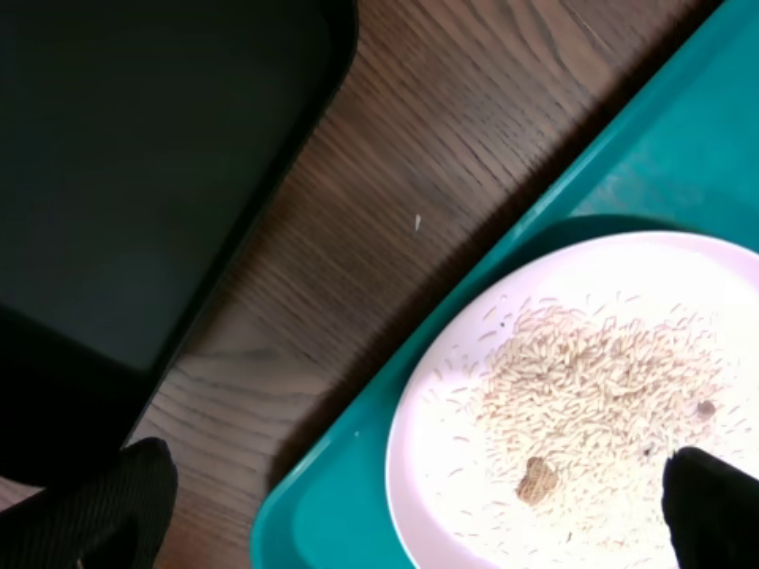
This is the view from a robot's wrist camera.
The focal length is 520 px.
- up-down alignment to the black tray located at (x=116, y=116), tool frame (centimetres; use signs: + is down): -5
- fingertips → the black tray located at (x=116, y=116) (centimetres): 16
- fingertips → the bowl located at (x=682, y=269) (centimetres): 14
